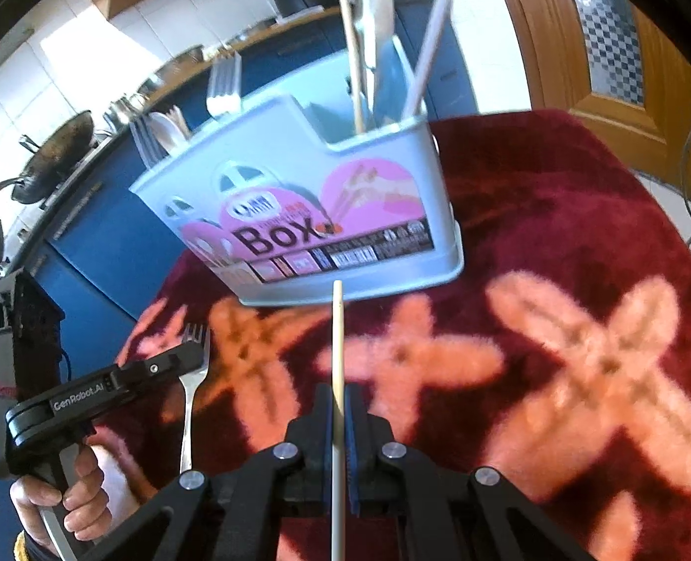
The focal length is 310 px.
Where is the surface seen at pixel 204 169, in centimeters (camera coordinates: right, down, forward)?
(-7.5, -6.3, 14.5)

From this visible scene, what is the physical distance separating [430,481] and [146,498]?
21.9cm

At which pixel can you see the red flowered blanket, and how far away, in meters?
(558, 249), 0.167 meters

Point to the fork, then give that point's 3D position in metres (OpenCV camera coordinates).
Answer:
(189, 389), at (-0.123, 0.083, 0.206)

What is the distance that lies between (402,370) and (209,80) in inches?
27.80

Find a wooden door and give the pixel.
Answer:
(607, 61)

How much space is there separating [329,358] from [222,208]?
0.362ft

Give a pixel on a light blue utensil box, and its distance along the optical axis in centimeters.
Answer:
(335, 209), 15.8 centimeters

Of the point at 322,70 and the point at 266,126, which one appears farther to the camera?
the point at 322,70

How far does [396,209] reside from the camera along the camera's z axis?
155 millimetres

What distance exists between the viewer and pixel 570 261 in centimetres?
15.8

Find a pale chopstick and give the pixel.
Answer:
(338,348)

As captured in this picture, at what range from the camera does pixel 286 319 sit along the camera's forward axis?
0.715 ft

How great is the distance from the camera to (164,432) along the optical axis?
0.604 ft

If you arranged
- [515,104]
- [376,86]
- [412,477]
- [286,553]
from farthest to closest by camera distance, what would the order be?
[515,104], [376,86], [286,553], [412,477]

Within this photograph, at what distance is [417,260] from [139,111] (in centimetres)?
104.5

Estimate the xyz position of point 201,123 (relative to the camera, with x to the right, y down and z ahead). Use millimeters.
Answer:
(-311, -360, 557)

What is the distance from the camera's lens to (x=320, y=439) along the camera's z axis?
0.269 feet

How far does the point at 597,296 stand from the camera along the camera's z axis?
0.442ft

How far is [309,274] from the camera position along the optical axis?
0.202 metres

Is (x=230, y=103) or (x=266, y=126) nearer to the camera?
(x=266, y=126)

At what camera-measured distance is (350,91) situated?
159 millimetres
